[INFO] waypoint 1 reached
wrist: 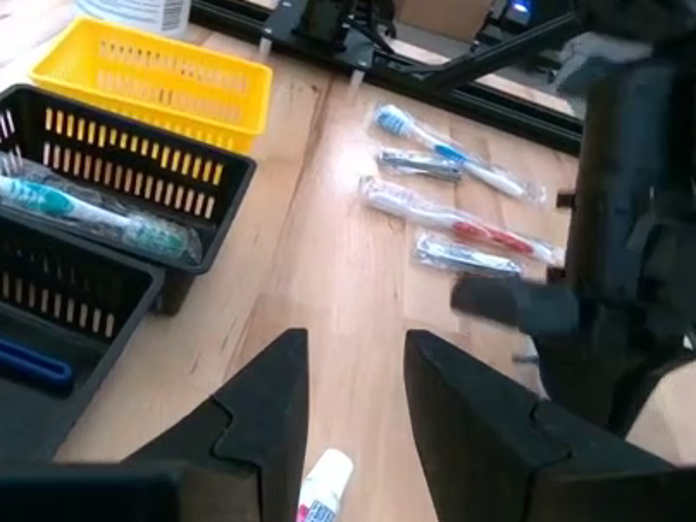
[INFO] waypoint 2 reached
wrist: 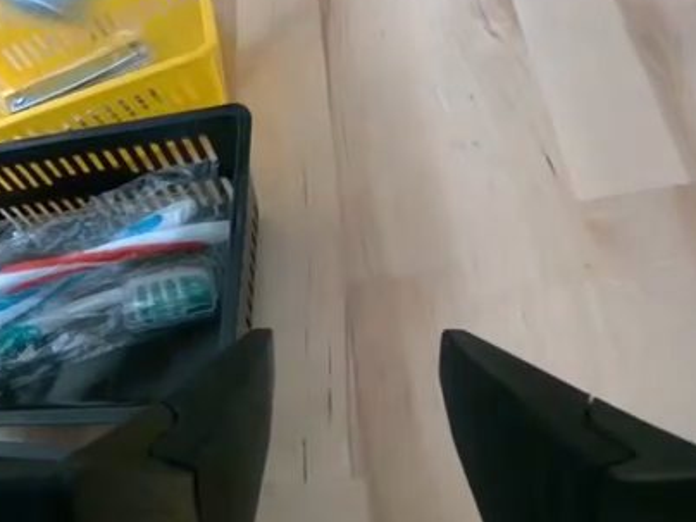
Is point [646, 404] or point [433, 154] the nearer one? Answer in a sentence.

Point [646, 404] is closer.

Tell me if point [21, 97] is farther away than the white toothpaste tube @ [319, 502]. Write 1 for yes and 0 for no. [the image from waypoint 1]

1

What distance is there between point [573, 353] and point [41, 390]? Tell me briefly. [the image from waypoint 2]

Best guess: 19.7cm.

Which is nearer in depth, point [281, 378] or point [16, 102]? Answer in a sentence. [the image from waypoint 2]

The nearer one is point [281, 378].

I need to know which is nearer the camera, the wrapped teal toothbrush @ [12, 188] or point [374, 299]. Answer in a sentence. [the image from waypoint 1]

The wrapped teal toothbrush @ [12, 188] is closer.

